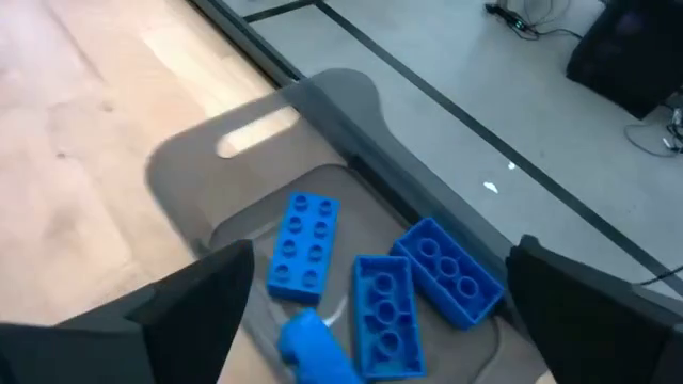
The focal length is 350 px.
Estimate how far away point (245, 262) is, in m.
0.100
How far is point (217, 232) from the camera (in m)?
0.222
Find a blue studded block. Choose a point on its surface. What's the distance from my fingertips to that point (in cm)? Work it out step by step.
Where the fingertips would meet: pixel (378, 254), depth ≈ 10.9 cm
Blue studded block: pixel (300, 262), depth ≈ 19.4 cm
Ahead = object depth − fingertip depth = 19.4 − 10.9 = 8.5 cm
Right of the fingertips ≈ -3.5 cm
Down from the fingertips ≈ 1.9 cm
Distance = √(ahead² + right² + down²) = √(8.5² + (-3.5)² + 1.9²) = 9.4 cm
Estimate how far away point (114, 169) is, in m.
0.238
